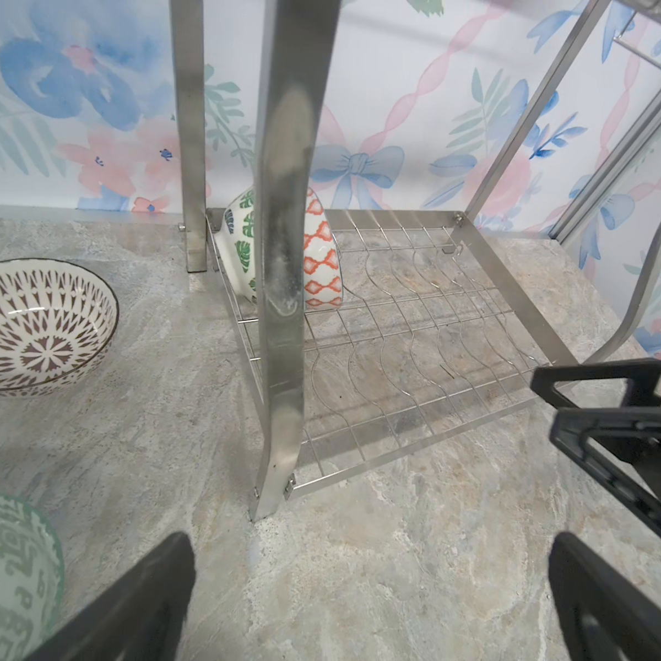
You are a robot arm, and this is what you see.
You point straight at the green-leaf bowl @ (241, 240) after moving 11 cm to the left and 2 cm up.
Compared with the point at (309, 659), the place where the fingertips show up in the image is higher.
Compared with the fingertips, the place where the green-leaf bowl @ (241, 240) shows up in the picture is higher.
